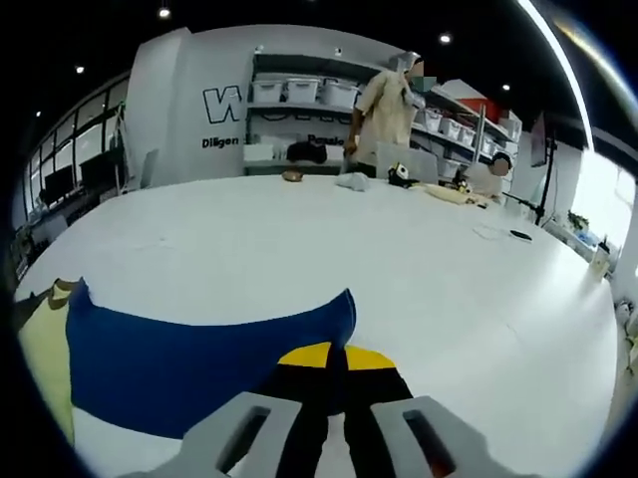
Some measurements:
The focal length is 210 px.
lens-to-white table at [399, 260] distance ... 12.5 inches
sensor-to-blue sleeve at [199, 348] distance ... 5.5 inches
depth diff the person at [384, 105] - the spot at [455, 250] ... 25.5 inches
d(the spot at [499, 284], the blue sleeve at [199, 348]) ... 16.8 inches
foreground pick, the spot at [235, 189] vs the spot at [331, 161] ... the spot at [235, 189]
the spot at [350, 99] ↔ the person at [384, 105] distance ... 32.2 inches
the spot at [350, 99]-the spot at [499, 284] closer to camera ... the spot at [499, 284]
camera depth of the spot at [324, 84] ... 62.6 inches
